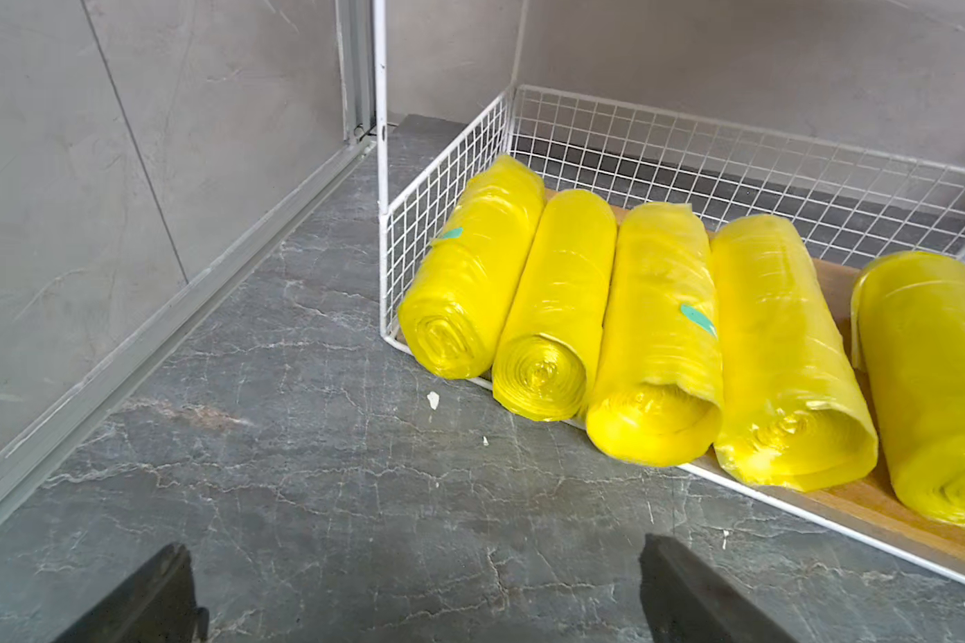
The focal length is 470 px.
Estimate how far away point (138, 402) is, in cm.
23.6
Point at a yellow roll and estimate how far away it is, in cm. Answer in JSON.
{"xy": [653, 411], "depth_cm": 20.0}
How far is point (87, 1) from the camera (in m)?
0.26
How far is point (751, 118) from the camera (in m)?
0.43
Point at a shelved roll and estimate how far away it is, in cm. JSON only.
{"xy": [797, 438], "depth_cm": 19.1}
